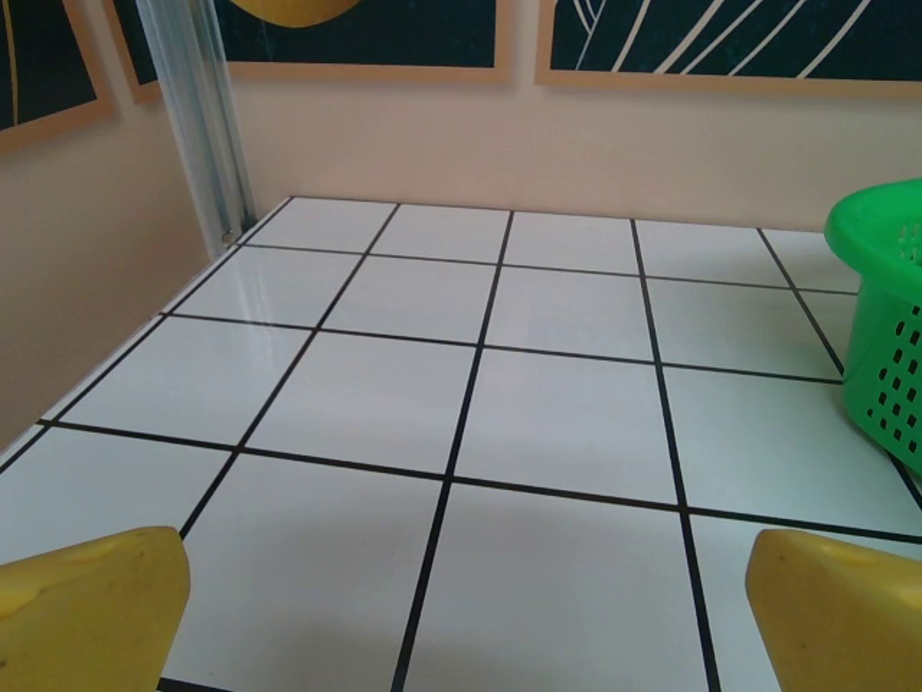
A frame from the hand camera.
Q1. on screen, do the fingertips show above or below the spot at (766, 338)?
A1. below

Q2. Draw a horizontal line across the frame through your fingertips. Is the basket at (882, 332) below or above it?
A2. above

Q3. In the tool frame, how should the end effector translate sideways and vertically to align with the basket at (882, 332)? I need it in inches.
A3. 6.9 in to the right, 1.0 in down

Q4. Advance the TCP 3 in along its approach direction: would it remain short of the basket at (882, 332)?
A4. yes

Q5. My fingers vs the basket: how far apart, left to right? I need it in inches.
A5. 6.9 in to the right

